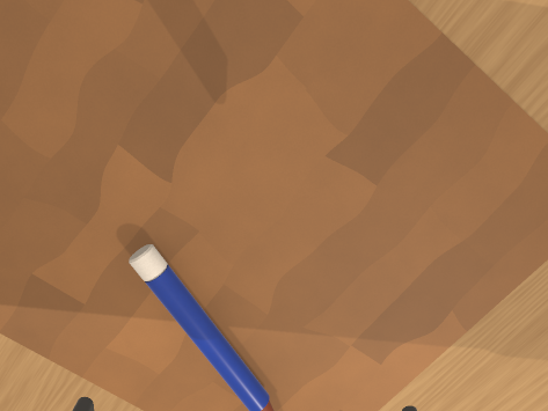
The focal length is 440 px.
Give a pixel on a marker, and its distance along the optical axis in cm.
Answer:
(202, 331), 22.9 cm

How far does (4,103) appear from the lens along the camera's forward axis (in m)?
0.201

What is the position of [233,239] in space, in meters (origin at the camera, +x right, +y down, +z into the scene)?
(-0.022, 0.018, 0.228)

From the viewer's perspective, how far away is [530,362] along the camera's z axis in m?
0.263

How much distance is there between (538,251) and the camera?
23.7cm

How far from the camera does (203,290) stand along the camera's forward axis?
0.777 feet

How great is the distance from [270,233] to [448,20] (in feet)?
0.417

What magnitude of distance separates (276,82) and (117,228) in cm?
10.9

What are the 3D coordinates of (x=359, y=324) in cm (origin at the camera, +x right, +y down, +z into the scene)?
(4.8, 6.9, 24.8)

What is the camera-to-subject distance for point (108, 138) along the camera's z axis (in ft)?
0.682

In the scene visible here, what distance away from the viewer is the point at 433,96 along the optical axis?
20.8 cm

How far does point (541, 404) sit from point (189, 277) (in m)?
0.235

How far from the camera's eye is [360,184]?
0.221 metres

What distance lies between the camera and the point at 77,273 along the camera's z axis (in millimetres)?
231
